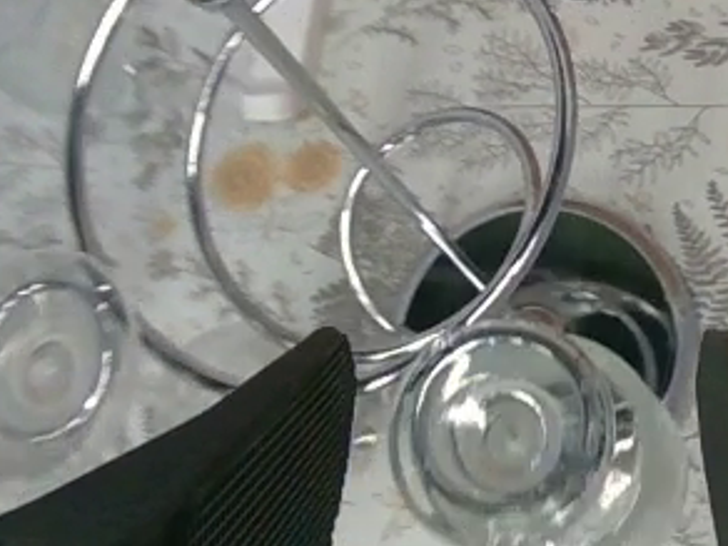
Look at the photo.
Q: depth of the spot at pixel x=382, y=277
A: 55.1 cm
Q: Can you tell how far the spot at pixel x=517, y=532 is from the camera?
A: 26.1 cm
Q: Can you tell how far the spot at pixel x=681, y=18 is from the camera?
A: 52.9 cm
Q: How far back from the lens is the spot at pixel x=410, y=71?
A: 58.1 cm
Q: Find the distance between the spot at pixel x=607, y=53 and the camera.
A: 54.0 cm
Q: Depth check: which is nearer the camera, the spot at pixel x=180, y=190 or the spot at pixel x=637, y=494?
A: the spot at pixel x=637, y=494
Q: Give an estimate of the distance between the spot at pixel x=382, y=277 and the spot at pixel x=637, y=494.
A: 31.4 cm
